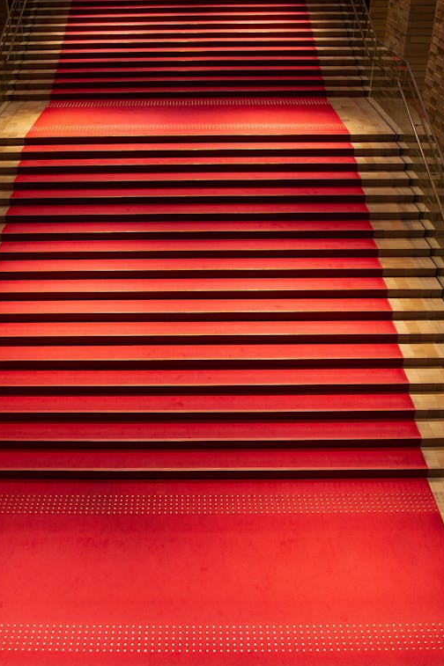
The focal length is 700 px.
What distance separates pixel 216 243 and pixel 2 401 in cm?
278

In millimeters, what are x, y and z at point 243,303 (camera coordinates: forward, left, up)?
(7065, -215, 304)

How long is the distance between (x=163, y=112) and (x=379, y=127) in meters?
2.83

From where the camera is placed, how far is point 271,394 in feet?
21.2

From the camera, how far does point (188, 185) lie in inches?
313

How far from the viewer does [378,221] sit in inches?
309

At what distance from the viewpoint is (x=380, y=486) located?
5.92 m

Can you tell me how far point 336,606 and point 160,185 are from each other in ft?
16.2

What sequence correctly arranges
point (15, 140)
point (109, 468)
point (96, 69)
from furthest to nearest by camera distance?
point (96, 69), point (15, 140), point (109, 468)

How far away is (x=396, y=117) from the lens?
29.1 feet

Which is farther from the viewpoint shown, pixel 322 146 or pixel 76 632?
pixel 322 146

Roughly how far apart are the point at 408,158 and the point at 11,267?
4.75 meters

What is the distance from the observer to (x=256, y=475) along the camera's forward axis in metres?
5.95

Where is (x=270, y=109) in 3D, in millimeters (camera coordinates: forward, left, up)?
(9422, -644, 3020)

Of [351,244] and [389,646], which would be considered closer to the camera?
[389,646]

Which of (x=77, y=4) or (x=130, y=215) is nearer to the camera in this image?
(x=130, y=215)

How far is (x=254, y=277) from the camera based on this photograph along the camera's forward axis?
24.0ft

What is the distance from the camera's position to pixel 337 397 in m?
6.48

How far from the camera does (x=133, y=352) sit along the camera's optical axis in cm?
667

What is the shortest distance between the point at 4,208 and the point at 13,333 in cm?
187

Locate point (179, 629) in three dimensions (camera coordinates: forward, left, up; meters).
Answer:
(4.78, 0.29, -2.02)

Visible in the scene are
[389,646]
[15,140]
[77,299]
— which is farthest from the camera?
[15,140]

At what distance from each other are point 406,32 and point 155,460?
8.09 meters
